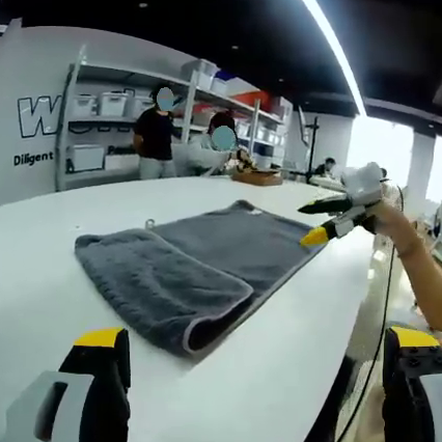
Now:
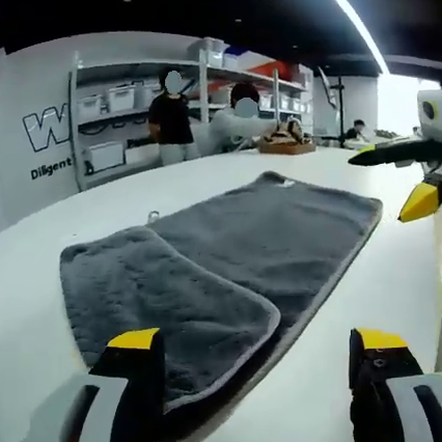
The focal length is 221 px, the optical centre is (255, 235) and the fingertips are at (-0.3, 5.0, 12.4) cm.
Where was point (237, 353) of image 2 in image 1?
[227, 304]
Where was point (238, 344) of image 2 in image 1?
[227, 300]
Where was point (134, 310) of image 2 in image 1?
[156, 282]
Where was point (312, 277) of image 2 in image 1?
[272, 273]
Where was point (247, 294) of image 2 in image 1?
[230, 277]
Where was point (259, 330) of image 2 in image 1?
[240, 294]
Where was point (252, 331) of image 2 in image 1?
[236, 295]
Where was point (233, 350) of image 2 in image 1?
[225, 302]
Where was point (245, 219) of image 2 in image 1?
[223, 235]
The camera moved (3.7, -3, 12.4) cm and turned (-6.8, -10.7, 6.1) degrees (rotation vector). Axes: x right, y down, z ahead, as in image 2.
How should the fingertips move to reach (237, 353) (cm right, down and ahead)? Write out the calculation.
In image 1: (227, 304)
Lens distortion: too large to triangulate
Depth ≈ 13.7 cm
Right of the camera ≈ -1.3 cm
Down from the camera ≈ 8.2 cm
Offset = (right, down, depth) − fingertips = (-1.3, 8.2, 13.7) − (-0.3, 5.0, 12.4) = (-1.0, 3.2, 1.3) cm
Would closing now pinch that exact spot? no
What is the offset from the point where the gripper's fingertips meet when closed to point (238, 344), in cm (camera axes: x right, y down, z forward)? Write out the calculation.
In image 1: (227, 300)
Lens distortion: too large to triangulate
Depth ≈ 14.4 cm
Right of the camera ≈ -1.3 cm
Down from the camera ≈ 7.9 cm
Offset = (right, down, depth) − fingertips = (-1.3, 7.9, 14.4) − (-0.3, 5.0, 12.4) = (-1.0, 2.9, 2.0) cm
Would closing now pinch that exact spot? no
